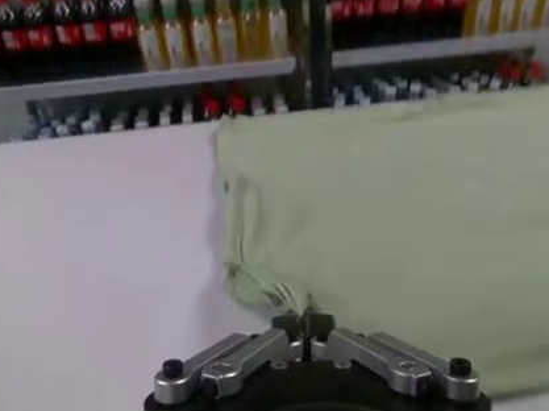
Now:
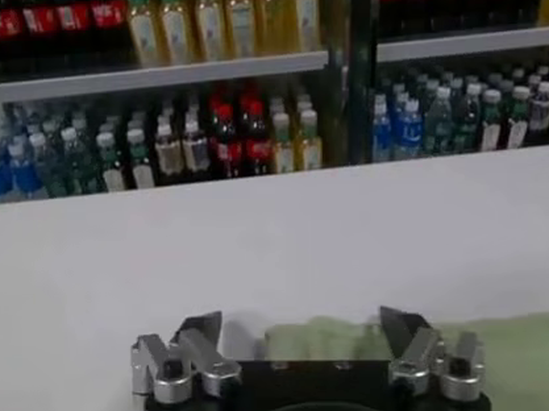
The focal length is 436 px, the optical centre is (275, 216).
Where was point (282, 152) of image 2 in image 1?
hidden
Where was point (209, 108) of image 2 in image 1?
[201, 105]
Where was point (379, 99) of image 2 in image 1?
[340, 97]
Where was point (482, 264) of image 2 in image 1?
[342, 148]
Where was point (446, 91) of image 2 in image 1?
[393, 90]
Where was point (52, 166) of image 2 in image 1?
hidden
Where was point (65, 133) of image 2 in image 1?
[84, 124]
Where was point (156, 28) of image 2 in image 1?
[159, 40]
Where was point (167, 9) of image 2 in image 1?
[168, 26]
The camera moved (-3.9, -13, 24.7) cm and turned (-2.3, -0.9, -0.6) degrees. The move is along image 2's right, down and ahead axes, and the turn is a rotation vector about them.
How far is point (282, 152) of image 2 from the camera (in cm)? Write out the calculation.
Match in image 1: hidden, so can't triangulate
Estimated depth ≈ 112.2 cm
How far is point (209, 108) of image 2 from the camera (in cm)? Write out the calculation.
Match in image 1: (201, 105)
Lens distortion: small
With the camera's turn undone = (201, 105) rotated by (2.3, 0.9, 0.6) degrees = (209, 86)
Shift in y = 86 - 108 = -22 px
Pixels from centre = 86 - 216 = -130 px
Depth = (focal length * move down - pixels from centre * move ahead) / shift = (436 * (-13) - (-130) * 24.7) / (-22) = (-5668 - (-3211)) / (-22) = -2457 / (-22) = 111.7 cm
